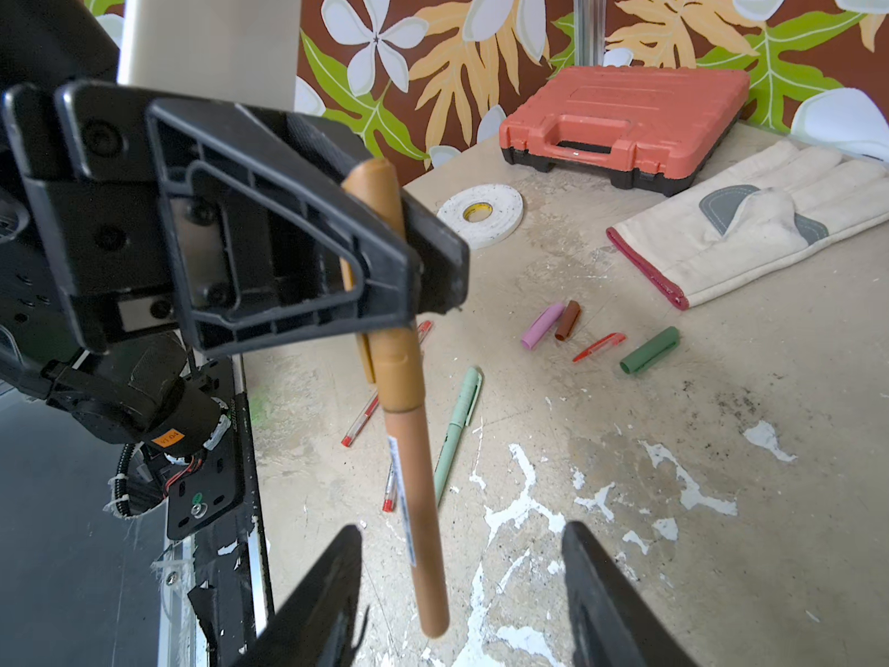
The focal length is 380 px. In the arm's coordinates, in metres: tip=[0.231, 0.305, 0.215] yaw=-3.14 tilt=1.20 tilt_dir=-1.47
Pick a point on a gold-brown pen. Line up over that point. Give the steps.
Gold-brown pen: at (411, 461)
Where the gripper would land: (534, 634)
Error right in the image ≈ -0.012 m
Error up in the image ≈ 0.019 m
Image right, in the arm's axes = (cos(yaw), sin(yaw)) = (cos(-3.14), sin(-3.14)) = (-1.000, -0.002)
Image up, in the arm's axes = (-sin(yaw), cos(yaw)) = (0.002, -1.000)
Move = error right · image right + error up · image up = -0.012 · (-1.000, -0.002) + 0.019 · (0.002, -1.000) = (0.012, -0.019) m
Target = tip + move = (0.231, 0.305) + (0.012, -0.019) = (0.243, 0.286) m
Length of the move = √(0.012² + (-0.019)²) = 0.022 m
Already lined up (within 0.02 m)? 0.022 ≥ 0.02, so no
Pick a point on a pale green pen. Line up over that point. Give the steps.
Pale green pen: at (456, 429)
Where the gripper would land: (534, 634)
Error right in the image ≈ -0.051 m
Error up in the image ≈ 0.135 m
Image right, in the arm's axes = (cos(yaw), sin(yaw)) = (cos(-3.14), sin(-3.14)) = (-1.000, -0.002)
Image up, in the arm's axes = (-sin(yaw), cos(yaw)) = (0.002, -1.000)
Move = error right · image right + error up · image up = -0.051 · (-1.000, -0.002) + 0.135 · (0.002, -1.000) = (0.051, -0.135) m
Target = tip + move = (0.231, 0.305) + (0.051, -0.135) = (0.282, 0.170) m
Length of the move = √(0.051² + (-0.135)²) = 0.144 m
Already lined up (within 0.02 m)? 0.144 ≥ 0.02, so no
